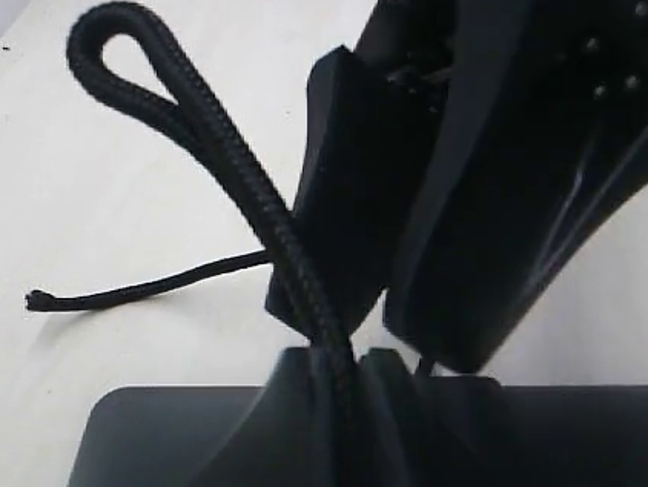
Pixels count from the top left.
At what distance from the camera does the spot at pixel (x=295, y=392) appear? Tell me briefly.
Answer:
Close to 4.3 in.
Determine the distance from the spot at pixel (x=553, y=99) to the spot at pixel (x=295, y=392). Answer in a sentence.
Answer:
I'd say 3.0 in.
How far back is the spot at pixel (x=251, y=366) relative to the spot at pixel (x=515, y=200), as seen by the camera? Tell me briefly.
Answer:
Looks like 8.4 in.
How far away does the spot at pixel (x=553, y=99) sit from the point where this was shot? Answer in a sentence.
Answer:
The camera is 5.6 in from the spot at pixel (x=553, y=99).
